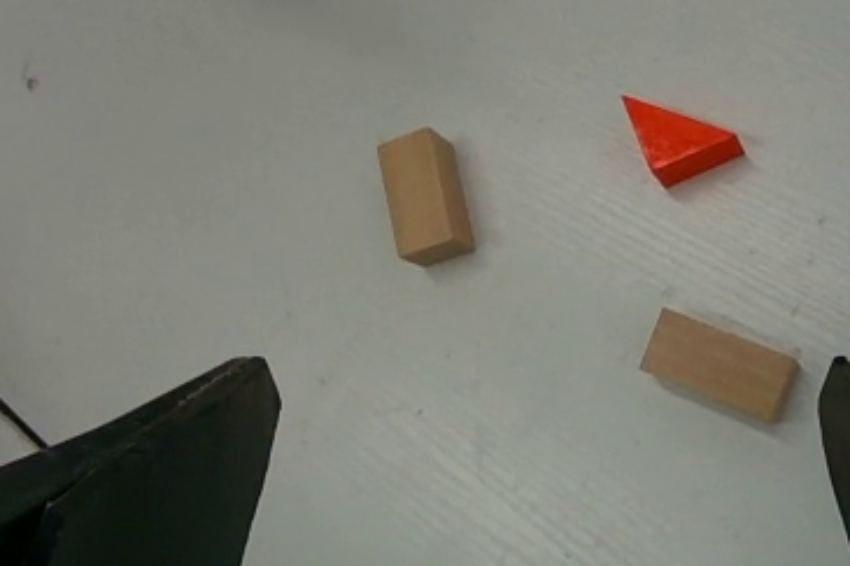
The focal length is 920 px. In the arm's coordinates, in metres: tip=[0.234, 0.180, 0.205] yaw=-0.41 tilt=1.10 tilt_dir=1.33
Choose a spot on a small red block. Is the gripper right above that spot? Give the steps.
Small red block: at (685, 147)
Going straight down, the gripper lands at: (718, 419)
Gap right in the image ≈ -0.004 m
Gap up in the image ≈ 0.097 m
Image right, in the arm's axes = (cos(yaw), sin(yaw)) = (cos(-0.41), sin(-0.41)) = (0.917, -0.399)
Image up, in the arm's axes = (-sin(yaw), cos(yaw)) = (0.399, 0.917)
Move = gap right × image right + gap up × image up = -0.004 × (0.917, -0.399) + 0.097 × (0.399, 0.917) = (0.035, 0.091) m
Goal = tip + move = (0.234, 0.180) + (0.035, 0.091) = (0.269, 0.271) m
Distance to move = √(0.035² + 0.091²) = 0.097 m
Lined up (within 0.02 m)? 0.097 ≥ 0.02, so no
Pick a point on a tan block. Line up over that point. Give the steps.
Tan block: at (418, 161)
Going straight down, the gripper lands at: (718, 419)
Gap right in the image ≈ -0.114 m
Gap up in the image ≈ 0.103 m
Image right, in the arm's axes = (cos(yaw), sin(yaw)) = (cos(-0.41), sin(-0.41)) = (0.917, -0.399)
Image up, in the arm's axes = (-sin(yaw), cos(yaw)) = (0.399, 0.917)
Move = gap right × image right + gap up × image up = -0.114 × (0.917, -0.399) + 0.103 × (0.399, 0.917) = (-0.063, 0.140) m
Goal = tip + move = (0.234, 0.180) + (-0.063, 0.140) = (0.171, 0.320) m
Distance to move = √((-0.063)² + 0.140²) = 0.154 m
Lined up before moving (within 0.02 m)? 0.154 ≥ 0.02, so no
